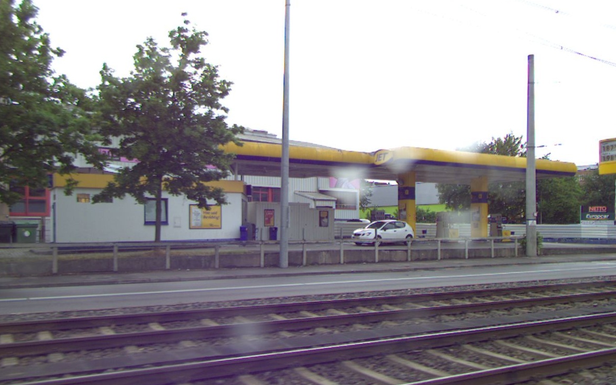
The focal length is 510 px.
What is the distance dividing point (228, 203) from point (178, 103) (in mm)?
9232

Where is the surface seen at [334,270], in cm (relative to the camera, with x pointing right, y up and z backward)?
(92, -276, -1891)

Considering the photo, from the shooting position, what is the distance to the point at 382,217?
1179 inches

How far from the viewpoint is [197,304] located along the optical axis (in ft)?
27.6

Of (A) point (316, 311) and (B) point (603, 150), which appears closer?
(A) point (316, 311)

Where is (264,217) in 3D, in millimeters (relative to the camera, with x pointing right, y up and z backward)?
(-2843, -1527, -32870)

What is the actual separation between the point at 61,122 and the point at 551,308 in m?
14.3

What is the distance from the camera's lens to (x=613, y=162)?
37.8 m

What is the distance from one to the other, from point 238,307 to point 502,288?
22.8ft

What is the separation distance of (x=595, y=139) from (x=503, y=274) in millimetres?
26339

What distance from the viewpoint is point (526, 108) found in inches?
1195

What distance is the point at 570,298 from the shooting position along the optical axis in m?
11.4

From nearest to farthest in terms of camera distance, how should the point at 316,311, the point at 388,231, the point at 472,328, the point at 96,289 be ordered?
the point at 472,328 → the point at 316,311 → the point at 96,289 → the point at 388,231

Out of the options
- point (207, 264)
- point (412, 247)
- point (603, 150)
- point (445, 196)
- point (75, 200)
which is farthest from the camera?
point (445, 196)

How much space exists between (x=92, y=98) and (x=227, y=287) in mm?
9243

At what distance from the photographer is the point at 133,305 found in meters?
8.69

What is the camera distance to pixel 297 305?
31.0 feet

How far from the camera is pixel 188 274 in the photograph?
53.9 feet

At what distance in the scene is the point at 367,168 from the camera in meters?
35.0

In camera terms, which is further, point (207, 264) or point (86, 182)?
point (86, 182)

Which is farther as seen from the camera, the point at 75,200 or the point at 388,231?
the point at 388,231

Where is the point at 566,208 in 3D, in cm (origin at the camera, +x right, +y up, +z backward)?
(2941, -194, -6230)

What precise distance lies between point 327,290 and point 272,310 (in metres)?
2.49
